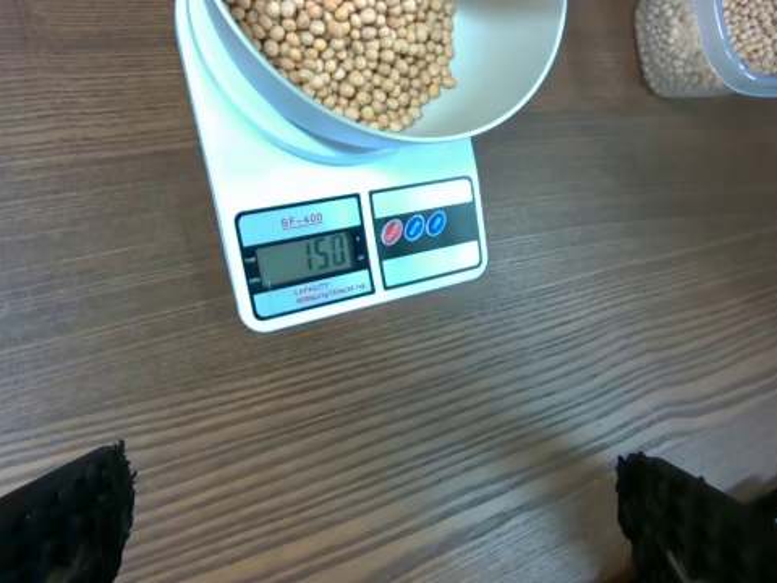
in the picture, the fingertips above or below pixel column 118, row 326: below
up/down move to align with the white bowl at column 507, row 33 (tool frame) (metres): 0.074 up
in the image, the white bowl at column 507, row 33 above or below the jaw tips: above
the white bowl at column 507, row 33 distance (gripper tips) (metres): 0.240
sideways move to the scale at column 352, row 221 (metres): 0.019 to the left
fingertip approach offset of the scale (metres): 0.200
